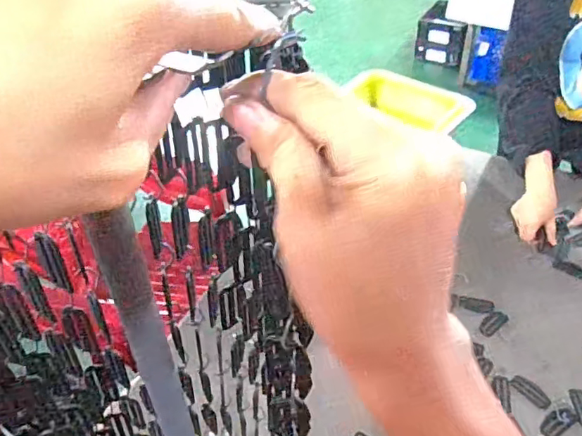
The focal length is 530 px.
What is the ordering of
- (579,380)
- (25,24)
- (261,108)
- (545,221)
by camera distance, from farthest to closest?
(545,221), (579,380), (261,108), (25,24)

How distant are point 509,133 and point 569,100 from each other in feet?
0.474

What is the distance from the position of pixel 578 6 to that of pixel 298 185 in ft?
3.194

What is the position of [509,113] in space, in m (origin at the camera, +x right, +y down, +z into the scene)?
(0.463, -0.222, 1.139)

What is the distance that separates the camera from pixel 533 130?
1.115m

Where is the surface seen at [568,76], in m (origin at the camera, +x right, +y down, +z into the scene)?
(0.524, -0.268, 1.015)

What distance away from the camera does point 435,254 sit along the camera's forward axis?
174mm

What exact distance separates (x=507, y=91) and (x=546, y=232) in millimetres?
301

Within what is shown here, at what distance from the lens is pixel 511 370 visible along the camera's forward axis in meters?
0.863

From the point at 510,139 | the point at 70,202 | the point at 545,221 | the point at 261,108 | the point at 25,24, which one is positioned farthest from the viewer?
the point at 510,139

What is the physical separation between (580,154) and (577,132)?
45 mm

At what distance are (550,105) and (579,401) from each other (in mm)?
568

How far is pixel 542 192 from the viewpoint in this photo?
1.046 m

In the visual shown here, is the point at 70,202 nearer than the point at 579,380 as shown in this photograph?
Yes

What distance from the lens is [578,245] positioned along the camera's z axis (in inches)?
41.08

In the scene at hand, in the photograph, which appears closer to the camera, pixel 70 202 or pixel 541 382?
pixel 70 202

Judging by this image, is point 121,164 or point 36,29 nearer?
point 36,29

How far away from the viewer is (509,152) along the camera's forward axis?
117.2 cm

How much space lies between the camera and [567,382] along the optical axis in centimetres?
83.7

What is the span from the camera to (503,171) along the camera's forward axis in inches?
47.11

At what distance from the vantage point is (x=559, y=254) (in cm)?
105.1

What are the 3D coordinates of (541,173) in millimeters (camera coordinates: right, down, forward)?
(488, -87, 1047)
